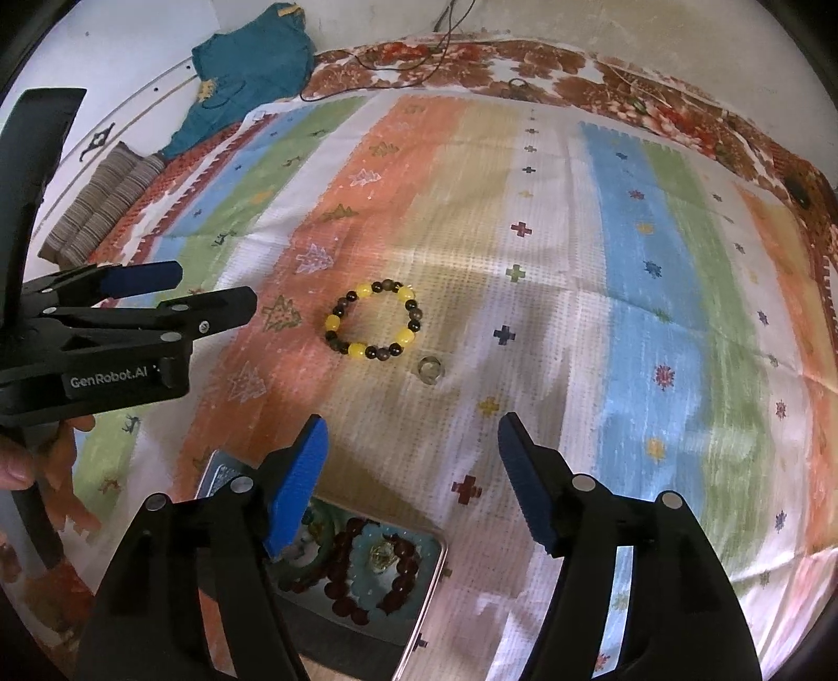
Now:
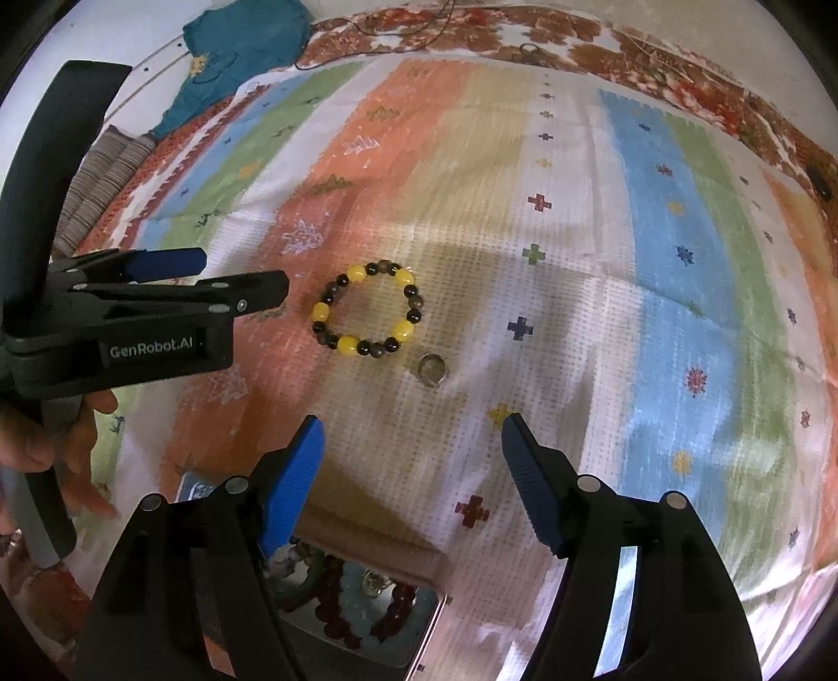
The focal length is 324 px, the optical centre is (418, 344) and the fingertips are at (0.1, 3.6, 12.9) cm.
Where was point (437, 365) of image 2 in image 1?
[434, 366]
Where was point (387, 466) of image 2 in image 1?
[392, 452]
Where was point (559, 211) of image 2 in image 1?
[538, 236]
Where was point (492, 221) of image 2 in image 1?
[480, 246]
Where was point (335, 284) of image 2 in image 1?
[345, 299]
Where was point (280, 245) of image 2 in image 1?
[294, 265]
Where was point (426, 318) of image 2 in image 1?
[424, 328]
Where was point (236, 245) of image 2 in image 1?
[253, 264]
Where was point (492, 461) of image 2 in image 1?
[483, 444]
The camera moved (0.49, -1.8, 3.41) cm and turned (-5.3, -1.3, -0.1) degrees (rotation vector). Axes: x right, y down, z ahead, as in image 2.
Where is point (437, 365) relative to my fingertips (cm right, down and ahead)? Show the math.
In image 1: (434, 366)
Lens distortion: small
Corrected for the turn = (434, 366) rotated by (5.3, 1.3, 0.1) degrees = (441, 336)
Shift in y = 336 − 365 = -29 px
Pixels from centre = 336 − 344 = -8 px
Depth = (focal length × move down − pixels from centre × move ahead) ÷ shift = (324 × (-1.8) − (-8) × 3.41) ÷ (-29) = (-583.2 − (-27.28)) ÷ (-29) = -555.92 ÷ (-29) = 19.2 cm
Right of the camera = (x − centre x) × depth ÷ focal length = (437 − 418) × 19.2 ÷ 324 = 1.1 cm
Down from the camera = (y − centre y) × depth ÷ focal length = (365 − 344) × 19.2 ÷ 324 = 1.2 cm
From the fingertips = (right, down, depth) − fingertips = (1.1, 1.2, 19.2) − (0.1, 3.6, 12.9) = (1.0, -2.4, 6.3) cm
Between the fingers? no
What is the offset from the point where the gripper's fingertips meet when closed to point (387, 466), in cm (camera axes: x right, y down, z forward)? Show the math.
In image 1: (392, 452)
Lens distortion: small
Corrected for the turn = (392, 452) rotated by (5.3, 1.3, 0.1) degrees = (400, 419)
Shift in y = 419 − 466 = -47 px
Pixels from centre = 419 − 344 = 75 px
Depth = (focal length × move down − pixels from centre × move ahead) ÷ shift = (324 × (-1.8) − 75 × 3.41) ÷ (-47) = (-583.2 − 255.75) ÷ (-47) = -838.95 ÷ (-47) = 17.9 cm
Right of the camera ≈ -1.8 cm
Down from the camera ≈ 7.1 cm
From the fingertips = (right, down, depth) − fingertips = (-1.8, 7.1, 17.9) − (0.1, 3.6, 12.9) = (-1.9, 3.5, 5.0) cm
Between the fingers? no
